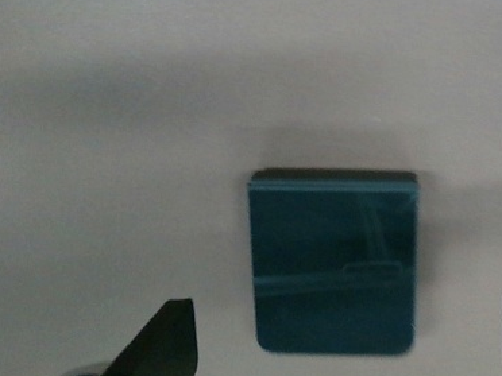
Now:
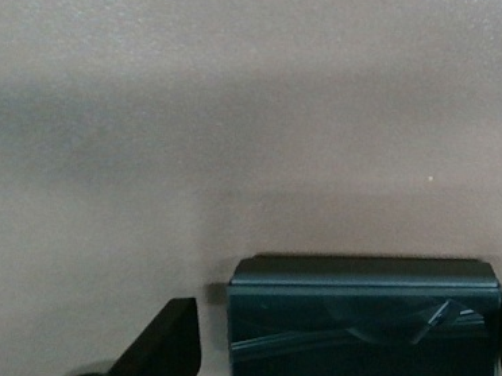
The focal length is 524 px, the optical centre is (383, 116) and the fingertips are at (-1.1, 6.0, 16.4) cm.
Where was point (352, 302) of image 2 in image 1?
[325, 195]
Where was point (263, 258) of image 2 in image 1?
[271, 170]
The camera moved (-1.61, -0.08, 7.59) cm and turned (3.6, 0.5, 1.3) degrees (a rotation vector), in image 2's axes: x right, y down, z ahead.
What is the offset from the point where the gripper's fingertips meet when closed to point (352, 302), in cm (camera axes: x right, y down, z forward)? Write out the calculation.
In image 1: (325, 195)
Lens distortion: small
Without the rotation = (325, 195) rotated by (-3.6, -0.5, -1.3) degrees = (322, 231)
Disparity in y = 231 - 302 = -71 px
Pixels from centre = 231 - 116 = 115 px
Depth = (focal length · move down - pixels from centre · move ahead) / disparity = (524 · (-0.08) - 115 · 7.59) / (-71) = (-41.92 - 872.85) / (-71) = -914.77 / (-71) = 12.9 cm
Right of the camera = (x - centre x) · depth / focal length = (352 - 383) · 12.9 / 524 = -0.8 cm
Down from the camera = (y - centre y) · depth / focal length = (302 - 116) · 12.9 / 524 = 4.6 cm
From the fingertips = (right, down, depth) - fingertips = (-0.8, 4.6, 12.9) - (-1.1, 6.0, 16.4) = (0.3, -1.4, -3.5) cm
Between the fingers? maybe
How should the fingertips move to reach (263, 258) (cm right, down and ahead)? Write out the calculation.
In image 1: (271, 170)
Lens distortion: small
Without the rotation = (271, 170) rotated by (-3.6, -0.5, -1.3) degrees = (267, 206)
Disparity in y = 206 - 258 = -52 px
Pixels from centre = 206 - 116 = 90 px
Depth = (focal length · move down - pixels from centre · move ahead) / disparity = (524 · (-0.08) - 90 · 7.59) / (-52) = (-41.92 - 683.1) / (-52) = -725.02 / (-52) = 13.9 cm
Right of the camera = (x - centre x) · depth / focal length = (263 - 383) · 13.9 / 524 = -3.2 cm
Down from the camera = (y - centre y) · depth / focal length = (258 - 116) · 13.9 / 524 = 3.8 cm
From the fingertips = (right, down, depth) - fingertips = (-3.2, 3.8, 13.9) - (-1.1, 6.0, 16.4) = (-2.1, -2.2, -2.5) cm
Between the fingers? no
